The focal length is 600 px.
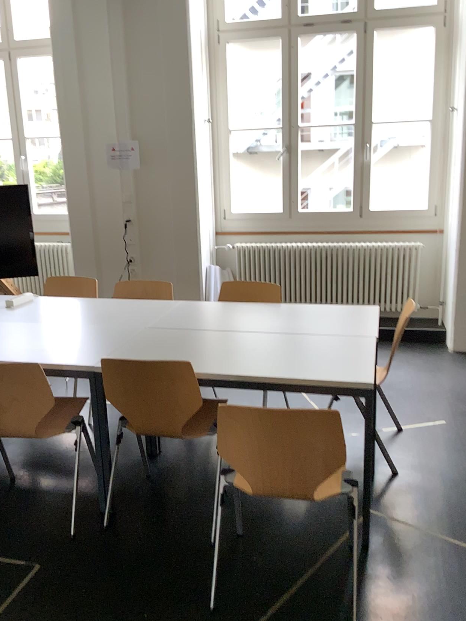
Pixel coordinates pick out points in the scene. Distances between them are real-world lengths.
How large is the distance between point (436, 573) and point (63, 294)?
9.32 feet

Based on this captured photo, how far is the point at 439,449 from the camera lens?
10.8 feet

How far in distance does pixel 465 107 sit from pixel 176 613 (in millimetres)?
3886

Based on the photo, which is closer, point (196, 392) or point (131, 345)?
point (196, 392)

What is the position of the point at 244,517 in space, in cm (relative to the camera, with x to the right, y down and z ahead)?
(5, 91, 268)

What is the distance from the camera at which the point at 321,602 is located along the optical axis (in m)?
2.22

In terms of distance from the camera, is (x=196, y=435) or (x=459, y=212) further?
(x=459, y=212)

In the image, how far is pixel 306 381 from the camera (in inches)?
94.5

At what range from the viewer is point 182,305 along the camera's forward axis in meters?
3.53

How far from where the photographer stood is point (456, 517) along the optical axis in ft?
8.84

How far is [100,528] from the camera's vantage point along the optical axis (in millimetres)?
2679

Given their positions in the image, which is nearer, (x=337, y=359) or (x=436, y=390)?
(x=337, y=359)

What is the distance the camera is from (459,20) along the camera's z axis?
4.38 metres

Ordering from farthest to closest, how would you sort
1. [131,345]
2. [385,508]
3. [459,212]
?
[459,212] → [131,345] → [385,508]

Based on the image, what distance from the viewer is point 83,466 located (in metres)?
3.15

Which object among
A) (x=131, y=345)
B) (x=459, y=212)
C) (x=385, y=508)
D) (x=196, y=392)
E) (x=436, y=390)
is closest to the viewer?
(x=196, y=392)

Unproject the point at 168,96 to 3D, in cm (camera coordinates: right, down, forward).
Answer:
(-53, -174, 485)

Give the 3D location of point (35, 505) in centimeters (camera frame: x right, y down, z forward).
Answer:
(-93, 93, 285)

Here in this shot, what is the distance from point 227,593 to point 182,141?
3.61 m

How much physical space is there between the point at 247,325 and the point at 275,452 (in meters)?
1.15

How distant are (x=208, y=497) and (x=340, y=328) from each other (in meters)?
1.05

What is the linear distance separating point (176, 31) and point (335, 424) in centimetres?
384

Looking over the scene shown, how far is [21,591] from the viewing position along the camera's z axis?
230 centimetres
